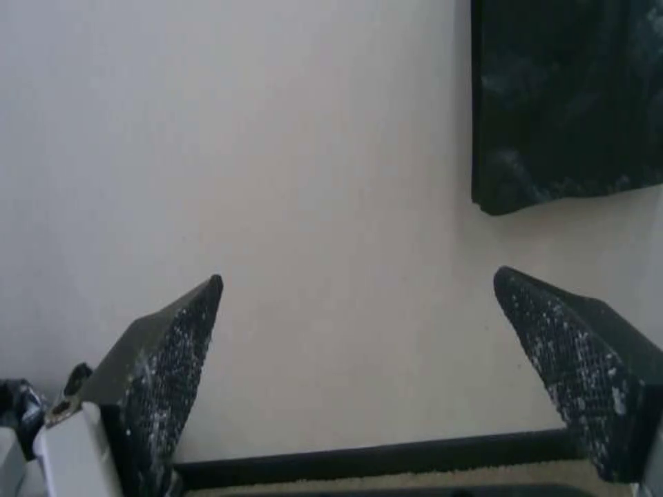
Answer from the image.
> What's the 3D distance pixel <347, 214> to pixel <582, 282>? A rough figure will do.
about 15 inches
> Which object has the greater depth, pixel <634, 53> or pixel <619, 284>?
pixel <619, 284>
> please estimate depth for pixel <363, 214>
A rough figure will do.
about 21 inches
> Please give distance of pixel <385, 338> from pixel <619, 284>. A rough figure will do.
about 15 inches
